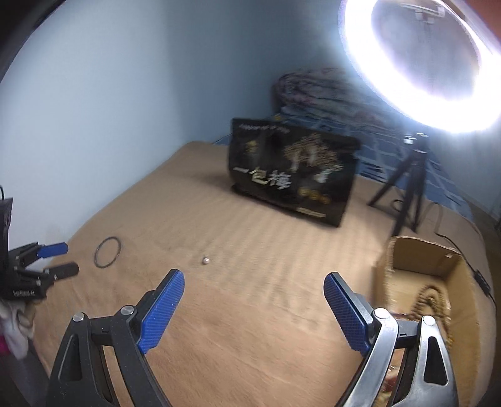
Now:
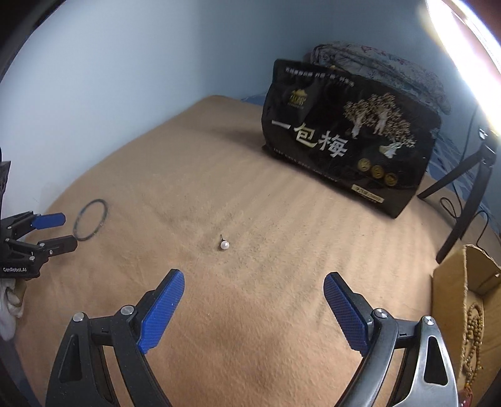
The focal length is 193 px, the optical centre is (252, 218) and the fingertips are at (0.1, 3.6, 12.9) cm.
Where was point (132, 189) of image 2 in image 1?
[136, 227]
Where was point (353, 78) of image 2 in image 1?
[289, 126]
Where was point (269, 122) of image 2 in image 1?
[232, 169]
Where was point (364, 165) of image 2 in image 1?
[303, 192]
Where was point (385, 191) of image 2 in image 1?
[324, 208]
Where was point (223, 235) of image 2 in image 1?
[205, 254]
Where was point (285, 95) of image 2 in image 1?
[241, 146]
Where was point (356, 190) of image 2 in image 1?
[301, 211]
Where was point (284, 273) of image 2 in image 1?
[246, 275]
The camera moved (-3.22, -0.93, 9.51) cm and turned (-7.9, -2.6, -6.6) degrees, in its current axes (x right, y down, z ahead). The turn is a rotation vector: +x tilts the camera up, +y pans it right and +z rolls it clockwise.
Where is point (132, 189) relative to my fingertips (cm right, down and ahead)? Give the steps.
In image 1: (136, 227)
Lens distortion: too large to triangulate
Estimated depth ≈ 24.1 cm
Right of the camera ≈ -17.5 cm
Down from the camera ≈ -4.2 cm
Offset = (right, down, depth) - fingertips = (-17.5, -4.2, 24.1) - (0.1, 3.6, 12.9) = (-17.6, -7.8, 11.2) cm
Is that point where the fingertips would close? no
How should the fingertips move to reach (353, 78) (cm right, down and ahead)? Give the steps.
In image 1: (289, 126)
Lens distortion: too large to triangulate
Estimated depth ≈ 16.1 cm
Right of the camera ≈ 12.2 cm
Down from the camera ≈ -16.6 cm
Offset = (right, down, depth) - fingertips = (12.2, -16.6, 16.1) - (0.1, 3.6, 12.9) = (12.1, -20.2, 3.2) cm
Is that point where the fingertips would close? no
